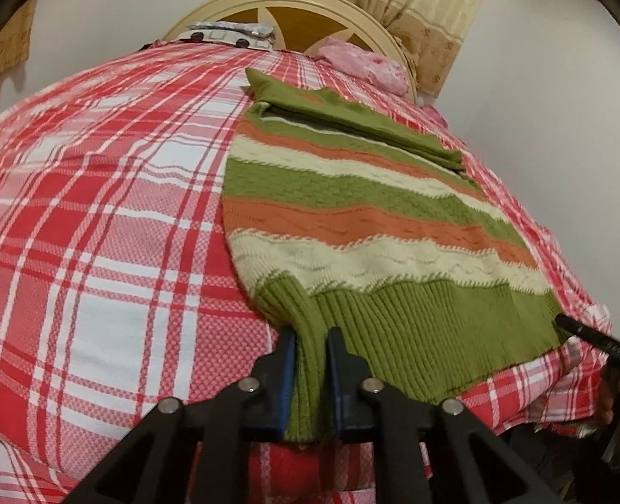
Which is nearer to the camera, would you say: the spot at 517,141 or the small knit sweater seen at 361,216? the small knit sweater seen at 361,216
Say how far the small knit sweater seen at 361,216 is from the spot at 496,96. 217 centimeters
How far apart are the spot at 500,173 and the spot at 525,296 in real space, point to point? 171 centimeters
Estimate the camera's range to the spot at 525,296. 21 centimeters
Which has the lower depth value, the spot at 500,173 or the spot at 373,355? the spot at 373,355
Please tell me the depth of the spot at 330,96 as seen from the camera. 43 centimeters
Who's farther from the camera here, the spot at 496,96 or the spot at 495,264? the spot at 496,96
